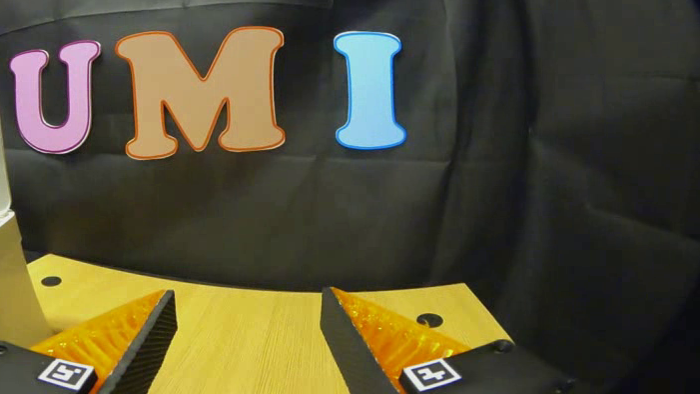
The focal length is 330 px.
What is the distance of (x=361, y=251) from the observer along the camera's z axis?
783 mm

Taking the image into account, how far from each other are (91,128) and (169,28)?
32.5 cm

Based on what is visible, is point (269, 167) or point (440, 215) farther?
point (440, 215)

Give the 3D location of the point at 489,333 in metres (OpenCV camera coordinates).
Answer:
(0.310, 0.307, 0.577)

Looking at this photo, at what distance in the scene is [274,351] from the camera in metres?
0.49

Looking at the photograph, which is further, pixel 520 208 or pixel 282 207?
pixel 520 208

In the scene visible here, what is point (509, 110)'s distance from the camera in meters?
0.77

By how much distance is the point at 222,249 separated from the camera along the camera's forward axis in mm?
716

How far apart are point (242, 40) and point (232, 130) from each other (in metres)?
0.22

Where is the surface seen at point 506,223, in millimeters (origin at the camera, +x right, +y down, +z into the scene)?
(453, 87, 855)

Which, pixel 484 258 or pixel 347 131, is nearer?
pixel 347 131

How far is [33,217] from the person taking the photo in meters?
0.58

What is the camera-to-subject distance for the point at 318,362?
0.48 meters

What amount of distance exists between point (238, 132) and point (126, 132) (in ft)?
0.86

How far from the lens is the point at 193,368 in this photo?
405 millimetres

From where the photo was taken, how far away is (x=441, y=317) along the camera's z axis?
2.126ft

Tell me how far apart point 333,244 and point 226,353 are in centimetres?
37.9

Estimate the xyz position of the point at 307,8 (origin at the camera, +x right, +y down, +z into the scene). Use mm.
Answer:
(-62, -461, 607)

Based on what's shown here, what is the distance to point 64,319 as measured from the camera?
0.41 meters

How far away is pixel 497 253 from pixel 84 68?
1207mm

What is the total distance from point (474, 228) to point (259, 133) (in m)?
0.61
